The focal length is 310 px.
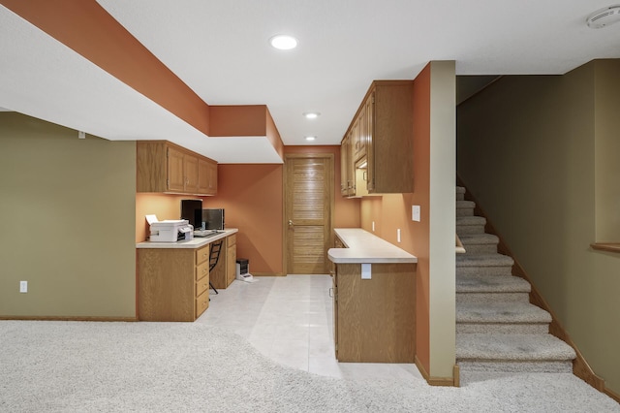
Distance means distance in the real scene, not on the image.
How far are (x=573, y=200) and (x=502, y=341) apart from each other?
1.28 m

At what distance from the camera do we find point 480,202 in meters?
4.02

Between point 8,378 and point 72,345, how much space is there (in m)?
0.56

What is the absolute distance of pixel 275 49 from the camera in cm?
211

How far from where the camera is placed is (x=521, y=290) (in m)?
2.94

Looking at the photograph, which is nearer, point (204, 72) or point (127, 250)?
point (204, 72)

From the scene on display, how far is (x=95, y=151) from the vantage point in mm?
3623

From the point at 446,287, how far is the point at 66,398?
2801 millimetres

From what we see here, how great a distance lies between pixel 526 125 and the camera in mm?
3066

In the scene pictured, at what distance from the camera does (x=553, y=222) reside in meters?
2.70

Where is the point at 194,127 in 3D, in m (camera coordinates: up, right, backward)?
(0.76, -1.11, -3.00)

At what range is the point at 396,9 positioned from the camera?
166cm

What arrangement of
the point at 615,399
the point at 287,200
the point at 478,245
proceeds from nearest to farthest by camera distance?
the point at 615,399 → the point at 478,245 → the point at 287,200

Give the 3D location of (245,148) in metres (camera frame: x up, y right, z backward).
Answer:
(0.76, -0.85, -4.11)

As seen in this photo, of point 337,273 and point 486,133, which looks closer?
point 337,273

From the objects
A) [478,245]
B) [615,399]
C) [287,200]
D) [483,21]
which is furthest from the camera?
[287,200]

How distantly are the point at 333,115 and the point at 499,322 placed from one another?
2733 mm

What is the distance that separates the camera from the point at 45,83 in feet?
6.17

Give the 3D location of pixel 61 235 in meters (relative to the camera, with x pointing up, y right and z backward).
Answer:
(-0.33, -2.89, -3.63)

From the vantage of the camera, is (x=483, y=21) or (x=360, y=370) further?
(x=360, y=370)

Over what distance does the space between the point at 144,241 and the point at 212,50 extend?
103 inches

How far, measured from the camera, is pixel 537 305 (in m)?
2.86

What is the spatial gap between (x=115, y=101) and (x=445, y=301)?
2.79 metres
